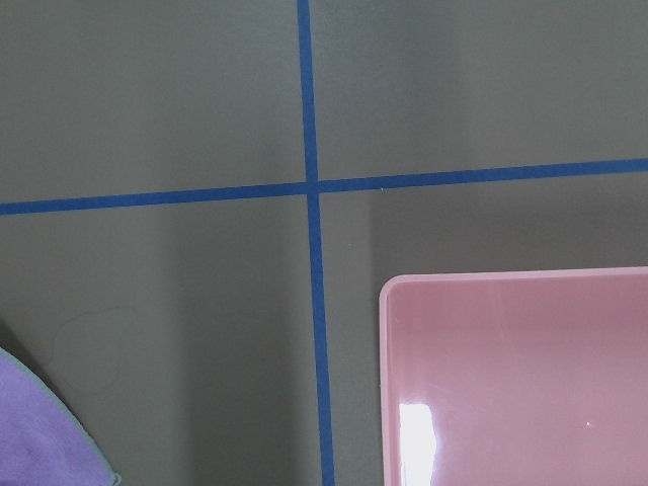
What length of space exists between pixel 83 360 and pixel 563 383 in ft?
1.287

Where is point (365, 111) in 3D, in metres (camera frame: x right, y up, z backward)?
(0.033, 0.106, -0.384)

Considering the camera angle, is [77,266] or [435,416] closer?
[435,416]

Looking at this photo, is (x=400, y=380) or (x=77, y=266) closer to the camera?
(x=400, y=380)

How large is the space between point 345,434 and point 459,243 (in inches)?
7.07

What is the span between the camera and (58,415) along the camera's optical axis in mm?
383

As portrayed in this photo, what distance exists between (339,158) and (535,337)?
210 millimetres

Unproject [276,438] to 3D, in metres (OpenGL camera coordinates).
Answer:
(-0.040, -0.162, -0.383)

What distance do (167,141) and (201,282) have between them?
12.3 cm

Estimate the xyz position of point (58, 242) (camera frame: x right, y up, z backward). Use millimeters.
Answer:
(-229, -1, -401)

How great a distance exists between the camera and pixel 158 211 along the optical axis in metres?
0.395

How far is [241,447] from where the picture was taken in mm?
385

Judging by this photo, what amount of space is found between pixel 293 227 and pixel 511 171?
0.595ft

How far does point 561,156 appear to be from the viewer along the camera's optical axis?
0.371 m

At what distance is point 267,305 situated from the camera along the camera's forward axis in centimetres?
38.6

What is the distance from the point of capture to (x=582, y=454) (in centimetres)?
36.1

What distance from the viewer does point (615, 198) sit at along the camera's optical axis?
0.367 m

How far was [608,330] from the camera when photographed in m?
0.363

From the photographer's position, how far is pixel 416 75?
381 mm

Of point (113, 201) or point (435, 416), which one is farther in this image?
point (113, 201)

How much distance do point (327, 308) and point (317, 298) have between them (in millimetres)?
12
